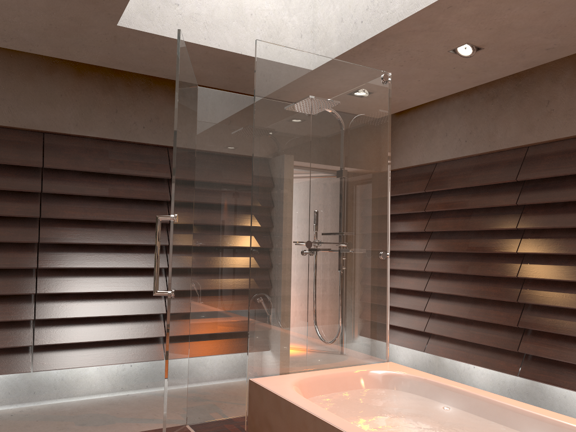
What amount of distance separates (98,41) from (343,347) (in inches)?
100

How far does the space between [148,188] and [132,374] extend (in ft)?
5.12

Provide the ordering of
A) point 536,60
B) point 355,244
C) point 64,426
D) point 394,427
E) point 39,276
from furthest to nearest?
point 39,276 > point 536,60 > point 64,426 > point 355,244 > point 394,427

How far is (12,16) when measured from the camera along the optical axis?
9.90 feet

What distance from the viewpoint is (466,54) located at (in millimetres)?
3406

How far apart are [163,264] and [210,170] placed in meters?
1.22

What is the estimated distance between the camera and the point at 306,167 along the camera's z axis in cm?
266

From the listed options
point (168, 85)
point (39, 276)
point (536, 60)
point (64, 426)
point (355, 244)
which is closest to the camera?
point (355, 244)

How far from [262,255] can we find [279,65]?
3.26ft

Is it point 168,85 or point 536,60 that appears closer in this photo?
point 536,60

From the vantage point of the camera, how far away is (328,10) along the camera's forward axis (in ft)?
12.0

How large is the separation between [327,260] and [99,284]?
212 cm

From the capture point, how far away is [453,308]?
4.44 metres

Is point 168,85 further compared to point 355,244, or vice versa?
point 168,85

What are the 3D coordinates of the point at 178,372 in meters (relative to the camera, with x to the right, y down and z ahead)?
(-0.59, 0.84, 2.70)

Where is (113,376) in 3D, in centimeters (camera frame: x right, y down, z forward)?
(-143, 131, 409)

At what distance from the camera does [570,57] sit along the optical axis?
3.67 m

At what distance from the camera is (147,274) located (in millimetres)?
4166

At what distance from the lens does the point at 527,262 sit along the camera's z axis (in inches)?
152

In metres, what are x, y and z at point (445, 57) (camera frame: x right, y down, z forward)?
(1.11, -1.11, 3.50)

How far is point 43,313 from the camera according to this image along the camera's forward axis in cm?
372

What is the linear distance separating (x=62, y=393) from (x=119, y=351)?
521mm

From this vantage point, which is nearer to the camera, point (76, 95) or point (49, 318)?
point (49, 318)
